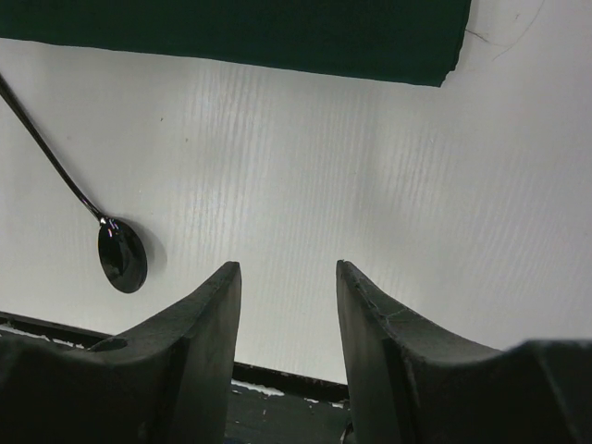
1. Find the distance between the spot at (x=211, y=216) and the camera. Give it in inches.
11 in
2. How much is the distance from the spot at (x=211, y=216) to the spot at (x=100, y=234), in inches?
3 in
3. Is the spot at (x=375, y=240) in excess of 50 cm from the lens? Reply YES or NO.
NO
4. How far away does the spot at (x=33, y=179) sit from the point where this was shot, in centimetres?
28 cm
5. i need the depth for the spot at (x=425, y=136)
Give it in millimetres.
236 mm
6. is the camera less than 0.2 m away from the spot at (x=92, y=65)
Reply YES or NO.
NO
